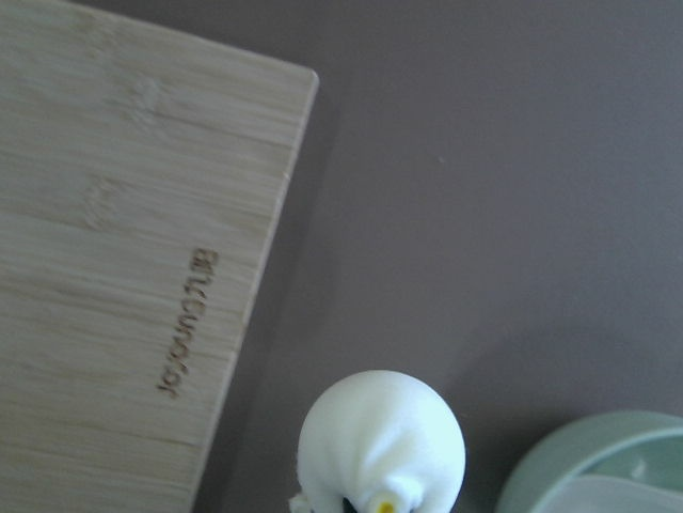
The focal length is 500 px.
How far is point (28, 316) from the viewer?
0.709ft

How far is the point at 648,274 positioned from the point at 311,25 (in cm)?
21.1

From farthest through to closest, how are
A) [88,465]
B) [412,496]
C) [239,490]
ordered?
[239,490] > [88,465] > [412,496]

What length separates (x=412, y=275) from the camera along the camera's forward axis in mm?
243

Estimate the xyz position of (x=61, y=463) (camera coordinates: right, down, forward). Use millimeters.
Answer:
(-129, 94, 227)

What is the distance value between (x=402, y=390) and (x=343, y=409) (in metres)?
0.018

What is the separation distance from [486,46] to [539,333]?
14.4 cm

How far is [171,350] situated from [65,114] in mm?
110

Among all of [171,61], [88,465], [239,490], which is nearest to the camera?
[171,61]

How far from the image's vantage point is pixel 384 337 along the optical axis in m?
0.248

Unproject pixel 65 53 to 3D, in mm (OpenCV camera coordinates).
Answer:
(-113, -84, 201)

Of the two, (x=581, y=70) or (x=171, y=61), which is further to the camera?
(x=581, y=70)

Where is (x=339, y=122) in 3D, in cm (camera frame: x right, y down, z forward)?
(-0.1, -6.1, 22.4)

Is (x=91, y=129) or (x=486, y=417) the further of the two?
(x=486, y=417)

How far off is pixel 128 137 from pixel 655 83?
9.66 inches

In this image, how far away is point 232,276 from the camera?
0.223 metres

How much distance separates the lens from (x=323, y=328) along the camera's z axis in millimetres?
244

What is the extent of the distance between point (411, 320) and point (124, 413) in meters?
0.142

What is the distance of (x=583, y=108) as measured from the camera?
0.774 feet

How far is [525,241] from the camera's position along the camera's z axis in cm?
24.7

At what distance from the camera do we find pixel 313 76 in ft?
0.705

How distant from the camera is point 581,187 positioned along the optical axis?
0.245 meters

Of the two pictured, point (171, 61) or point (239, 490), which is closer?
point (171, 61)
